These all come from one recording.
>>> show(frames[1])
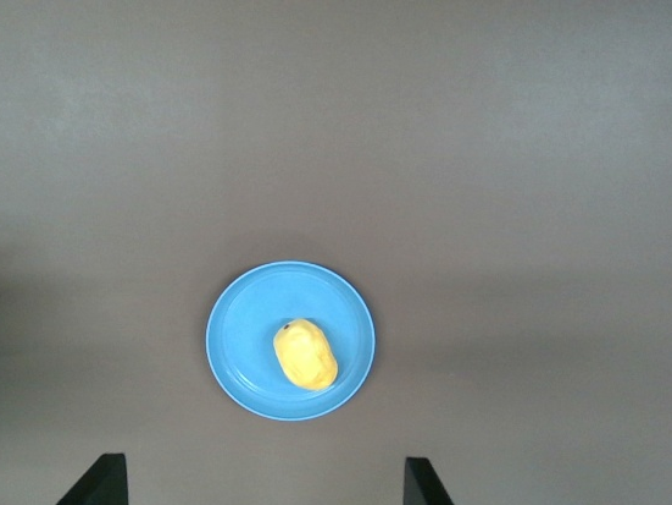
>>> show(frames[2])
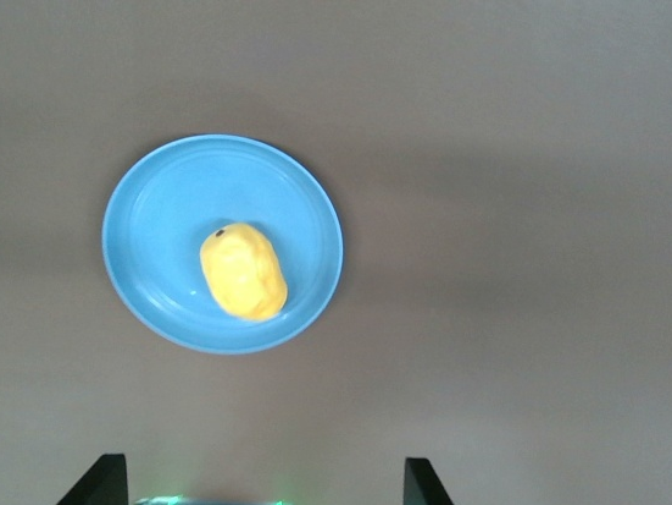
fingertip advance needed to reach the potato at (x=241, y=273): 21.2cm
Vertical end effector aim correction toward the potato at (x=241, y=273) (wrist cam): up
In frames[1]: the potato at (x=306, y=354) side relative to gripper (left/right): right
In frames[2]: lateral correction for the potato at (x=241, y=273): left by 3.4cm
